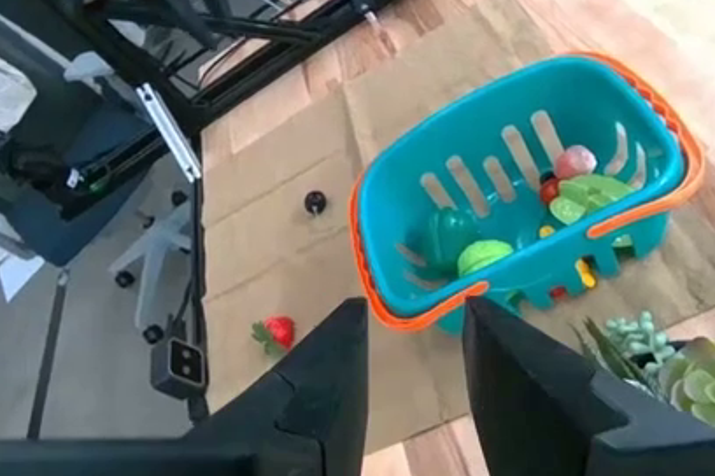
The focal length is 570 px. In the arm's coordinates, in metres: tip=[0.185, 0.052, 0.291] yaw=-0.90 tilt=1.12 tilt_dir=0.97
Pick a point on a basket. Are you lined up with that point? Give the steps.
Basket: at (524, 186)
Where the gripper would land if it went straight down: below the picture
Error right in the picture ~ -0.034 m
Error up in the picture ~ 0.286 m
Picture right, in the arm's axes = (cos(yaw), sin(yaw)) = (cos(-0.90), sin(-0.90)) = (0.622, -0.783)
Picture up, in the arm's axes = (-sin(yaw), cos(yaw)) = (0.783, 0.622)
Move = error right * picture right + error up * picture up = -0.034 * (0.622, -0.783) + 0.286 * (0.783, 0.622) = (0.203, 0.205) m
New position = tip + move = (0.185, 0.052) + (0.203, 0.205) = (0.388, 0.257) m
Distance to move = sqrt(0.203**2 + 0.205**2) = 0.289 m
Lined up (within 0.02 m)? 0.289 >= 0.02, so no
